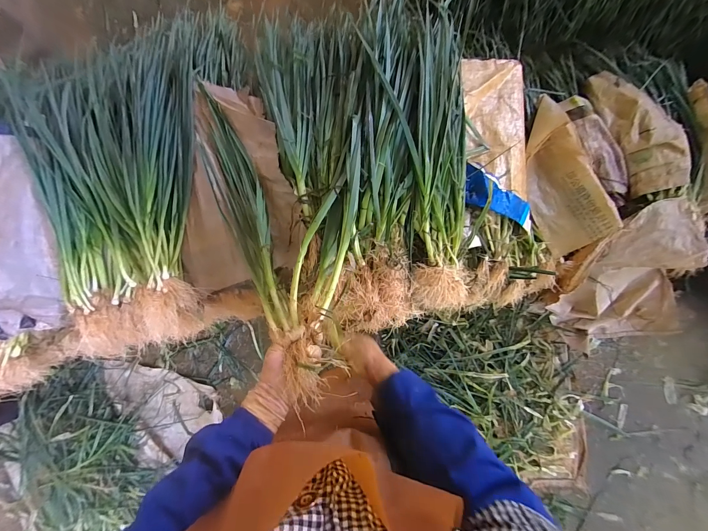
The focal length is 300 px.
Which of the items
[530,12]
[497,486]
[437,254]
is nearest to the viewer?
[497,486]

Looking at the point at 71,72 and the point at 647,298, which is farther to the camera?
the point at 647,298

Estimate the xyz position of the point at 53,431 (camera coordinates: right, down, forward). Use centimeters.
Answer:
(-127.9, 70.8, 129.6)

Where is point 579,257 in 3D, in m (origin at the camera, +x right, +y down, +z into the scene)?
(0.701, -0.024, 0.947)

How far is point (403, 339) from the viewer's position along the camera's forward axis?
1.282m

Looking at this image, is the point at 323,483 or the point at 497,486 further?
the point at 497,486

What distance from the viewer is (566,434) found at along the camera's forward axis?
1.327 metres

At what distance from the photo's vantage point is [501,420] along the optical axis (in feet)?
4.099

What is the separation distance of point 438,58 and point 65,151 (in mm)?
972

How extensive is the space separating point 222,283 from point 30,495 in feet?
4.964

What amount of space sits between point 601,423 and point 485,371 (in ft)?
2.139

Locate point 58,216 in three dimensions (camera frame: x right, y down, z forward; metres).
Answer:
(-0.762, -0.126, 0.785)

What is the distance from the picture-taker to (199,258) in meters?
0.818

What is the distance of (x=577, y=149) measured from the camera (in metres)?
0.852

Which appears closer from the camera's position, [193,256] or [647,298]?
[193,256]

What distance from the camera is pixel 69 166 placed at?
796 millimetres

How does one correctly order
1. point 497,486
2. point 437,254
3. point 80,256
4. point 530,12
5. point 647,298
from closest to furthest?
point 497,486, point 437,254, point 80,256, point 530,12, point 647,298

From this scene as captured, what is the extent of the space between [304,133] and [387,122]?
196 millimetres

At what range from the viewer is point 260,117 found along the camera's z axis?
0.780m

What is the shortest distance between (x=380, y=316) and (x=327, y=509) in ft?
1.564

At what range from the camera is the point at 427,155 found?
0.689 meters

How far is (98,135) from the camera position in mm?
809

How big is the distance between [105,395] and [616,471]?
7.396 ft
